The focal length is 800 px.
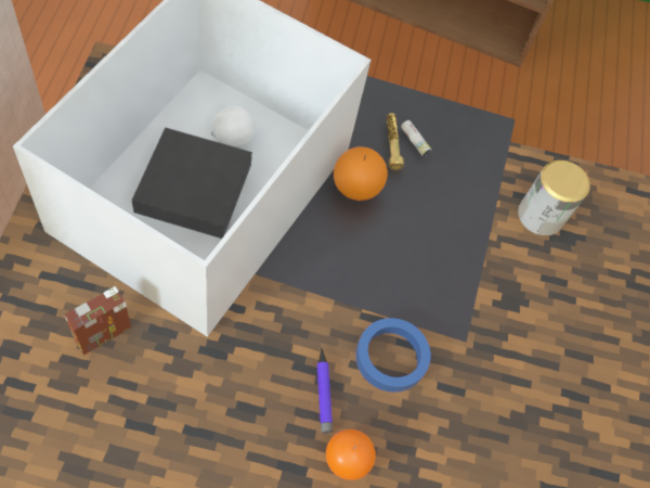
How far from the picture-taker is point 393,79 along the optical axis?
7.617ft

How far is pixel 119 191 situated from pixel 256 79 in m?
0.288

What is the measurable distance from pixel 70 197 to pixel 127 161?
0.827 ft

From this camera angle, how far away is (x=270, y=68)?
1260mm

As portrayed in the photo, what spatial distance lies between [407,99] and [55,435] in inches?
31.17

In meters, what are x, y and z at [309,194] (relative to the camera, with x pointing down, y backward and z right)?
(-0.077, -1.240, -0.025)

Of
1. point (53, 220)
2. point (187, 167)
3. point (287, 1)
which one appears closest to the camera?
point (53, 220)

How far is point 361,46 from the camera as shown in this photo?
93.28 inches

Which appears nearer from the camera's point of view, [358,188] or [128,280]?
[128,280]

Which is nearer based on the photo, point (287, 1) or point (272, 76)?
point (272, 76)

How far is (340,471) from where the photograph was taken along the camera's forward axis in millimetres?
1028

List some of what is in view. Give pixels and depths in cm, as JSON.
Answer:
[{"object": "marker", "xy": [324, 395], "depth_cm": 110.2}, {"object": "box", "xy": [99, 320], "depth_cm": 104.5}, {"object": "battery", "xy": [416, 138], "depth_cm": 133.1}]

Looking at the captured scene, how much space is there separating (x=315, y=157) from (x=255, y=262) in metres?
0.176

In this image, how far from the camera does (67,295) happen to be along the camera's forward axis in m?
1.141

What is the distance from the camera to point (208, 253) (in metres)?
1.198

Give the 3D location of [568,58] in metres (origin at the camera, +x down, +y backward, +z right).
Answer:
(-0.557, -2.441, 0.727)

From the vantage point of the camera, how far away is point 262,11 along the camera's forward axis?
1.167 meters

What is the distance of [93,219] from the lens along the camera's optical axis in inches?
40.63
